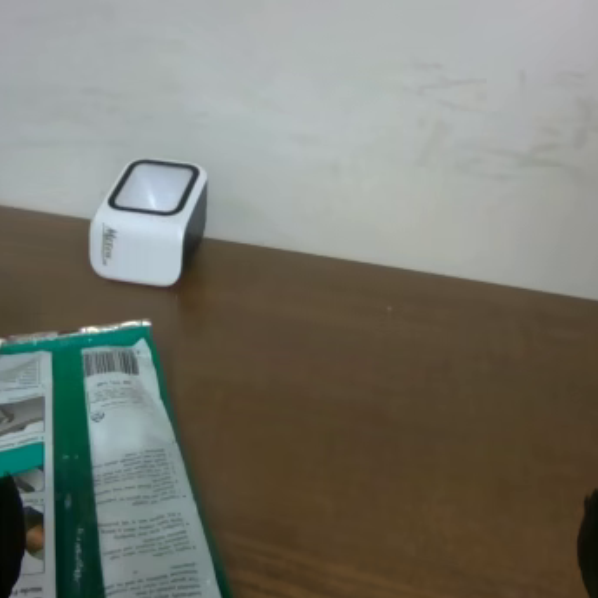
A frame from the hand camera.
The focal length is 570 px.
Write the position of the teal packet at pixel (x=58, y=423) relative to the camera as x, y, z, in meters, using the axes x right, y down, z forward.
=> (-0.138, 0.068, 0.339)
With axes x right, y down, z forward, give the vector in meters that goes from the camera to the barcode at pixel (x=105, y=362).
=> (-0.129, 0.036, 0.399)
